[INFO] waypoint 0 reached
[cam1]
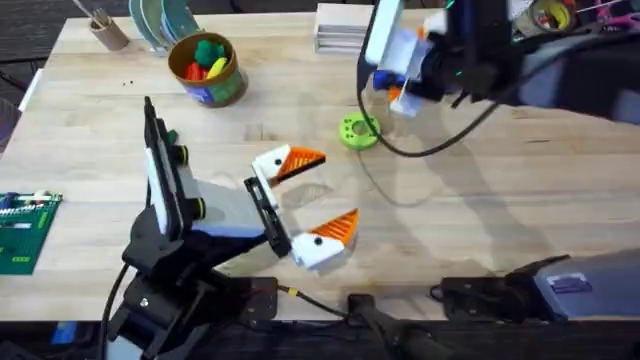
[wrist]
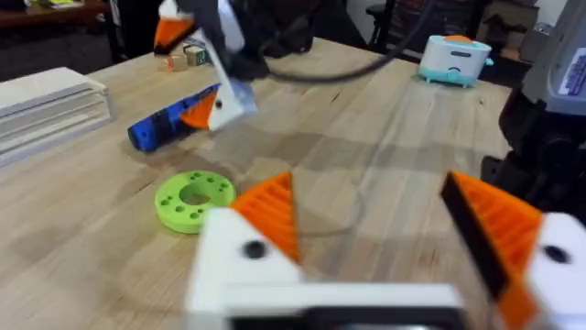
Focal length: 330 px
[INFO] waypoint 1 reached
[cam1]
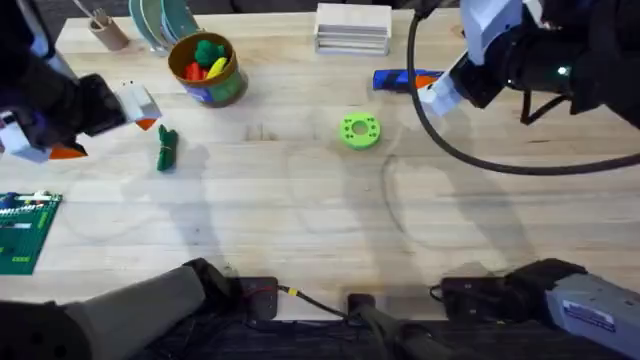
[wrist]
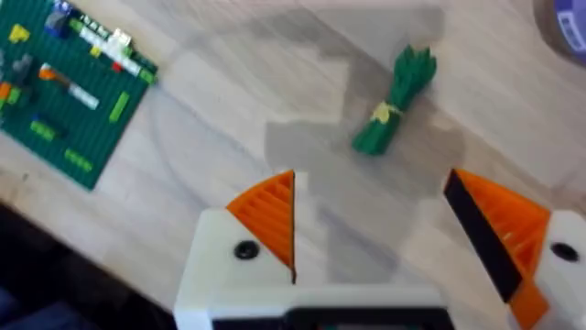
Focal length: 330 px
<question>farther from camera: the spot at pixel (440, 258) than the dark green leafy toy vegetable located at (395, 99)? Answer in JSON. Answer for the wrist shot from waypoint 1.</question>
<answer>{"result": true}</answer>
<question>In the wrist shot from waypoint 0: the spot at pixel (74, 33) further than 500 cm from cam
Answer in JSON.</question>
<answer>{"result": false}</answer>
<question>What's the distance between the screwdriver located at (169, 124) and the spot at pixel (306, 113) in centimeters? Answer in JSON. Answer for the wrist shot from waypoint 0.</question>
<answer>{"result_cm": 24.0}</answer>
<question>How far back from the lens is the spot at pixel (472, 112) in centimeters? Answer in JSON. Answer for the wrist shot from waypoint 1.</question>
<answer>{"result_cm": 30.4}</answer>
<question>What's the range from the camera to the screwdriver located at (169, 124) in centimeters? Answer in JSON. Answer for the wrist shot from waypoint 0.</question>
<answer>{"result_cm": 46.5}</answer>
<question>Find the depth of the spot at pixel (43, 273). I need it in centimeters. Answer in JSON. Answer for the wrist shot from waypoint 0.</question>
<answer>{"result_cm": 30.2}</answer>
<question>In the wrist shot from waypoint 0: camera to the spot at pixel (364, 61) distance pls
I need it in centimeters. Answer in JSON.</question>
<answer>{"result_cm": 84.3}</answer>
